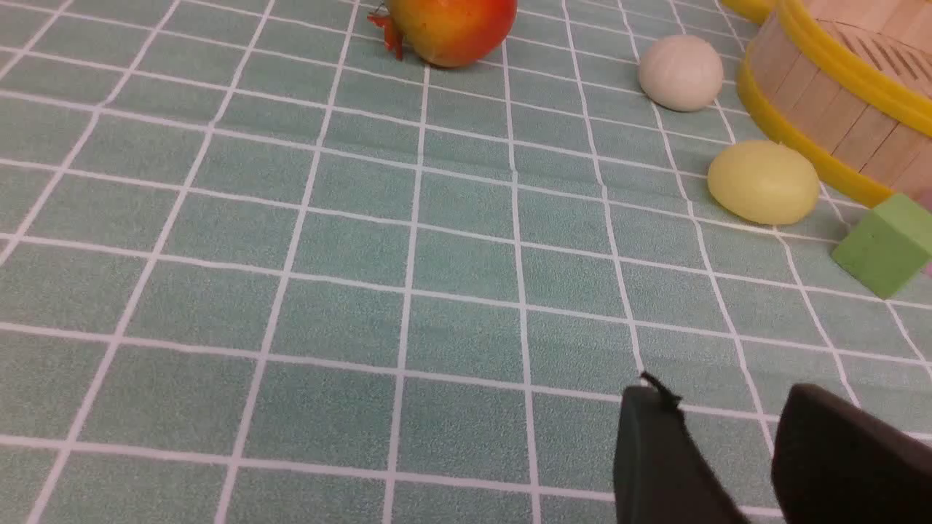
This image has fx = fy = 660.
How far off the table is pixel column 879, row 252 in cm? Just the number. 2.0
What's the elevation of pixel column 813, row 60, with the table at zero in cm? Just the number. 5.5
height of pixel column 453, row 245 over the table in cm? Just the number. 0.0
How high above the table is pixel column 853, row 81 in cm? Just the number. 5.9
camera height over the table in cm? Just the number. 20.4
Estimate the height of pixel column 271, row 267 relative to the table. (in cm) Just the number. 0.0
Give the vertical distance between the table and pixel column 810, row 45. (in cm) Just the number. 6.0
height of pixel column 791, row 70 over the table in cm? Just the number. 4.1
